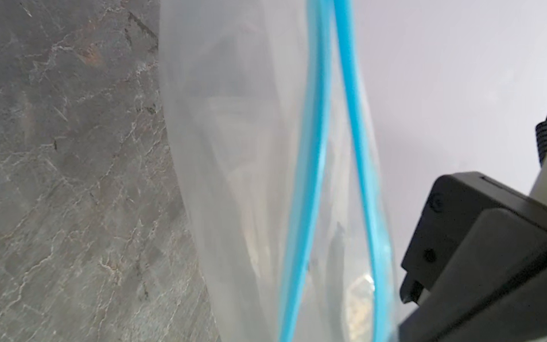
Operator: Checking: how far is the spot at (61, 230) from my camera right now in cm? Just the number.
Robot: 21.4
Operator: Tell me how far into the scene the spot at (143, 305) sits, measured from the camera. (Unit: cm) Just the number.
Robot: 26.4
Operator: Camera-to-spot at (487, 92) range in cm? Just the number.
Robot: 57.7
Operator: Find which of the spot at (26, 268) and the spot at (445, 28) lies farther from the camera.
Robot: spot at (445, 28)
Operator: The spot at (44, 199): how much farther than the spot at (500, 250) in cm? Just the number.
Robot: 9.2
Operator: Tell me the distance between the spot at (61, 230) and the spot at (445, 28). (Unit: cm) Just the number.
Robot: 54.0
